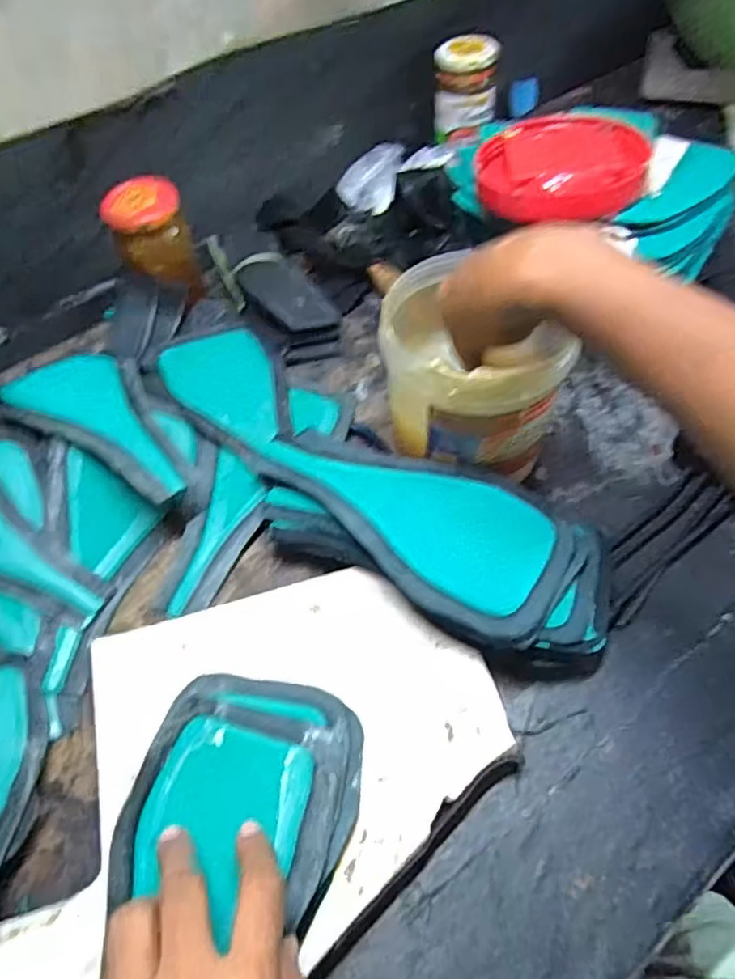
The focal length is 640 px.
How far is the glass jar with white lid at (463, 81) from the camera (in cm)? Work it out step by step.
Opposite edges: (465, 34), (465, 141)
True size ≈ 11.3 cm
Apparent size = 141 - 34 = 107 px
Depth = focal length * true size / apparent size = 640 * 11.3 / 107 = 67.6 cm
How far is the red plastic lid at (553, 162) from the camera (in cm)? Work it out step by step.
Opposite edges: (475, 173), (650, 164)
True size ≈ 12.6 cm
Apparent size = sqrt((650 - 475)^2 + (173 - 164)^2) = 175 px
Depth = focal length * true size / apparent size = 640 * 12.6 / 175 = 46.1 cm
